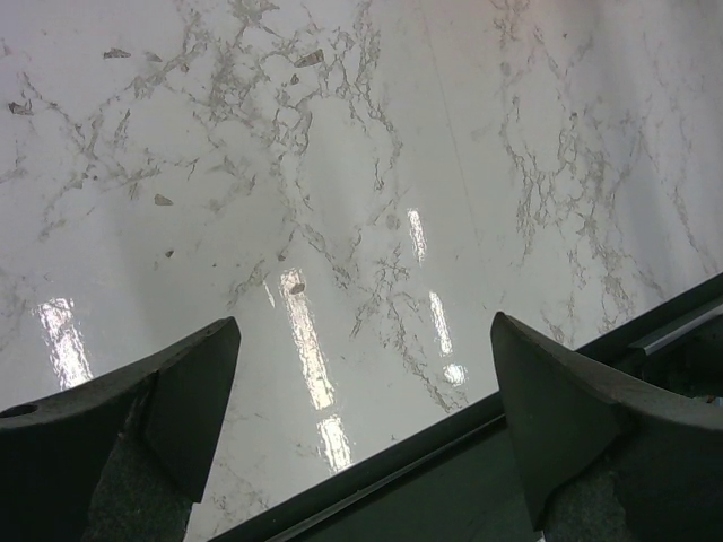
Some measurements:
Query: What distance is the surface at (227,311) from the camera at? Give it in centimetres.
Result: 29.1 cm
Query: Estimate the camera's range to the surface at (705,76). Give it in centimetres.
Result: 56.5 cm
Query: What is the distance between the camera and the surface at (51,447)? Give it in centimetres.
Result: 6.2 cm
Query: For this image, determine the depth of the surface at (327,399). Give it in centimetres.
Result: 32.1 cm
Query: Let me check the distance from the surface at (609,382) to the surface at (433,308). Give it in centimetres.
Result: 27.5 cm
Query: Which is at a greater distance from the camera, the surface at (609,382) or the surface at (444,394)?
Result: the surface at (444,394)
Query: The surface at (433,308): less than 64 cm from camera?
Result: yes
